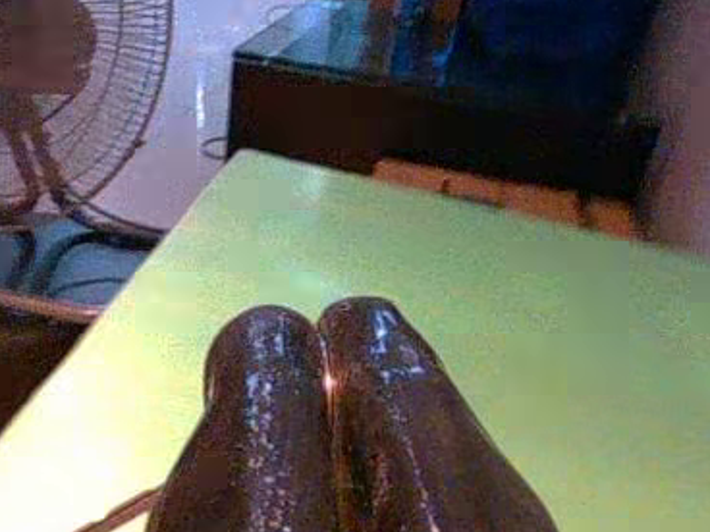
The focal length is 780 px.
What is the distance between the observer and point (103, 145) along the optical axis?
2.542ft

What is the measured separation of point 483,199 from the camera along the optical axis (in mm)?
866

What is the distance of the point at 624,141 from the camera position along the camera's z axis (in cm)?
92.2

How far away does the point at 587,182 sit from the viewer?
37.44 inches

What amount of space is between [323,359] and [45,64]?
2.456 feet

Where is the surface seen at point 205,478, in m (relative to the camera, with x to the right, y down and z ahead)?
(-0.013, 0.018, 0.064)

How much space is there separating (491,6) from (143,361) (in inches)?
35.62

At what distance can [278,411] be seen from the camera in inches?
2.79

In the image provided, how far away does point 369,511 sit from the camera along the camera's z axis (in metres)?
0.066

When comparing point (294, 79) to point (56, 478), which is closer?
point (56, 478)

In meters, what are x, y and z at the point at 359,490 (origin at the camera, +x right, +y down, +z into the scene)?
(0.000, 0.020, 0.068)

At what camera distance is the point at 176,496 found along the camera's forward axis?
0.064m

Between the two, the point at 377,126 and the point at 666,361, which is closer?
the point at 666,361

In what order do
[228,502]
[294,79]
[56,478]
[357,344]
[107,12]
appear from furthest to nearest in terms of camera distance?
[294,79], [107,12], [56,478], [357,344], [228,502]

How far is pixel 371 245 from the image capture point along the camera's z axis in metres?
0.462

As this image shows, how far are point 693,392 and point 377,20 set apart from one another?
872 millimetres

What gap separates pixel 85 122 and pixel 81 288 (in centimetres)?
18.0

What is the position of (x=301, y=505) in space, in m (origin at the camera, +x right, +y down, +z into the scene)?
(-0.004, 0.019, 0.062)

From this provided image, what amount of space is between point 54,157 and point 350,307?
772 millimetres

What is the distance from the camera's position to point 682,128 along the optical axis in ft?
2.939

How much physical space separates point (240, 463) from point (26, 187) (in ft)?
2.733

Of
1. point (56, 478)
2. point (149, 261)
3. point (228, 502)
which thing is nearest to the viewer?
point (228, 502)

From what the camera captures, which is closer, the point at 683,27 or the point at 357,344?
the point at 357,344
